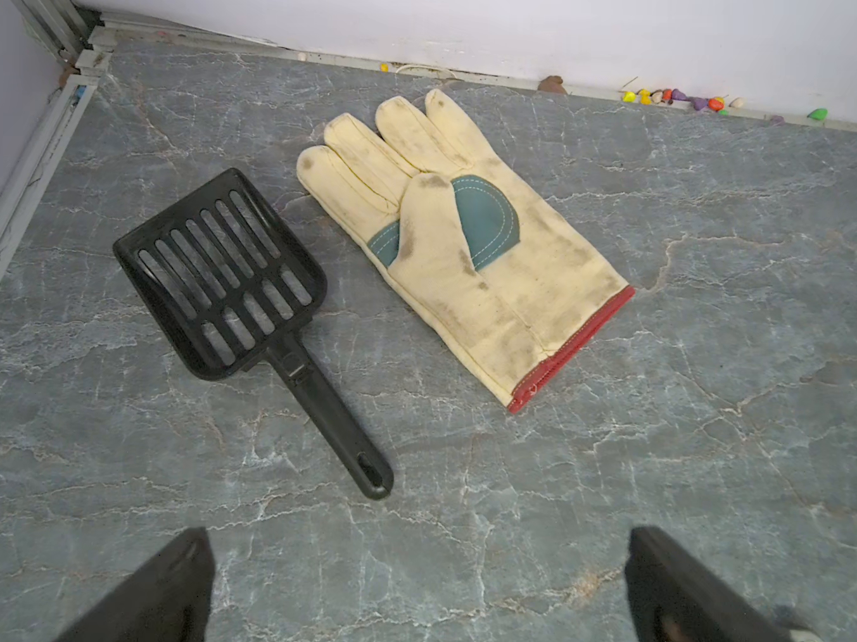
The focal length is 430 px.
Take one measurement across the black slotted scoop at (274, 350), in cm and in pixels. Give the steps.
Physical size: about 22.2 cm
Edges: (178, 201), (370, 497)
Size in the image = sqrt((370 - 178)^2 + (497 - 201)^2) = 353 px
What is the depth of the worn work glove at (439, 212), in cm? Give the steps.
Physical size: about 24.8 cm
Edges: (345, 114), (574, 353)
Size in the image = sqrt((574 - 345)^2 + (353 - 114)^2) = 331 px
Depth = focal length * physical size / size in the image = 430 * 24.8 / 331 = 32.2 cm
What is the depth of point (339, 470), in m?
0.270
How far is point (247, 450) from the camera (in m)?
0.272
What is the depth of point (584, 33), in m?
0.375
